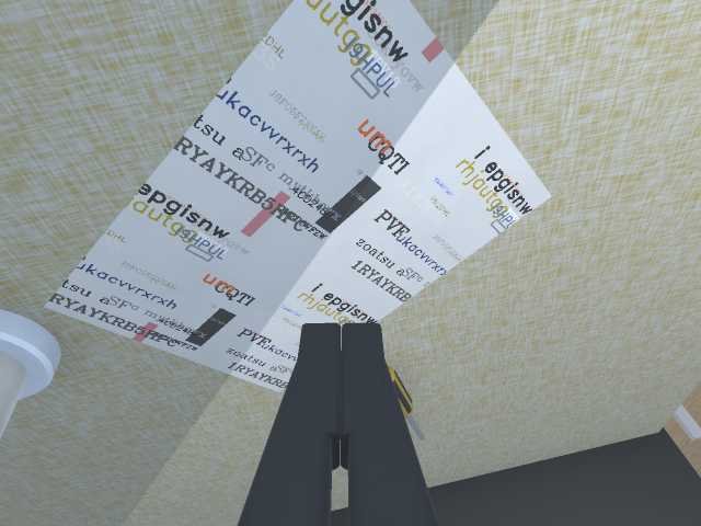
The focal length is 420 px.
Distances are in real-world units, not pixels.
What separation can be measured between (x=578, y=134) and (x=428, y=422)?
371mm

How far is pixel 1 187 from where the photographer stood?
23.1 cm

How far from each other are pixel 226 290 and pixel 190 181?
0.09 meters

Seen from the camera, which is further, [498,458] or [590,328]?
[498,458]

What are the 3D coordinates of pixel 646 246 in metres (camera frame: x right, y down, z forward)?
(0.250, -0.014, 0.357)

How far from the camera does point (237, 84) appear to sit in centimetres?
21.5

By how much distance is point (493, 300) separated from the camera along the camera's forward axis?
1.220 feet

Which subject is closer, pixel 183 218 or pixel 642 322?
pixel 183 218

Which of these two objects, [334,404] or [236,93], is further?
[236,93]

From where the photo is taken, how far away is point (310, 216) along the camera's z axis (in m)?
0.28

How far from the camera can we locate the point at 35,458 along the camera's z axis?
16.51 inches

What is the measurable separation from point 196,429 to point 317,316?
202mm

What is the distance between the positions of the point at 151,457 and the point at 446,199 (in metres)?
0.41

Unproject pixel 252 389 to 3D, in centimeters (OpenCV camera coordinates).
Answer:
(-9.3, 12.0, 40.2)

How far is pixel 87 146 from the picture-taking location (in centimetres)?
22.3

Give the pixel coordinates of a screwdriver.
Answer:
(405, 402)

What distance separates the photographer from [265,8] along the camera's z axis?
19.5 centimetres

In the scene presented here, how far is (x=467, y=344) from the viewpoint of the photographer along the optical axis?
0.41 meters
